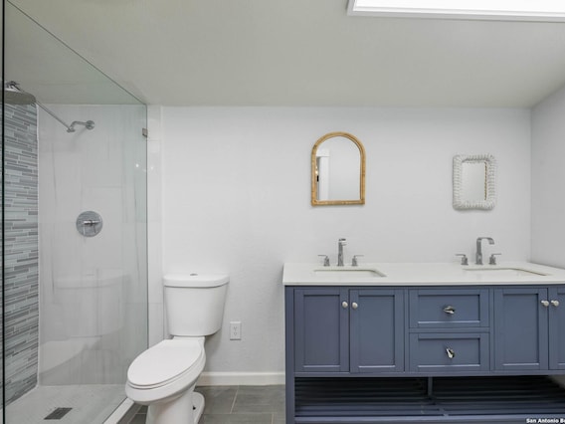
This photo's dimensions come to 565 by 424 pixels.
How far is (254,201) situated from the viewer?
2052 mm

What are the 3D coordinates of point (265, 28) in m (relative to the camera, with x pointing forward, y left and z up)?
(1.41, 0.08, 0.88)

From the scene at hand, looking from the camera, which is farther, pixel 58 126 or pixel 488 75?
pixel 488 75

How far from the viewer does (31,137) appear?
1.27m

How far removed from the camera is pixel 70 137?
1.45 meters

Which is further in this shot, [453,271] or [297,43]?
[453,271]

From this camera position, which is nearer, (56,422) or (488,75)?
(56,422)

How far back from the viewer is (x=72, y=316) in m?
1.47

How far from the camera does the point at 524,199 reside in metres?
2.01

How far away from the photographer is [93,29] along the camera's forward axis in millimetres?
1440

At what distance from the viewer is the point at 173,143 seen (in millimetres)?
2068

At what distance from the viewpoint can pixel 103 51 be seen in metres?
1.56

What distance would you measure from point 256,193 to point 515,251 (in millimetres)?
1874

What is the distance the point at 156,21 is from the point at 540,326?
2.45 m

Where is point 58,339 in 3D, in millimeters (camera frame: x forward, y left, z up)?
(1409, 1042, -596)

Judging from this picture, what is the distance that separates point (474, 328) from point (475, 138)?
1292 mm

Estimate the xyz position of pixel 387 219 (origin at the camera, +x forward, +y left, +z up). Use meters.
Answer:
(2.04, -0.74, -0.05)

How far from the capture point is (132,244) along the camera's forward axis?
191 centimetres

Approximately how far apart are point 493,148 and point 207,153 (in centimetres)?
201

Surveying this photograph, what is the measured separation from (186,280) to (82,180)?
0.80 meters

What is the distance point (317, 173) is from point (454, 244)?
1.08 m
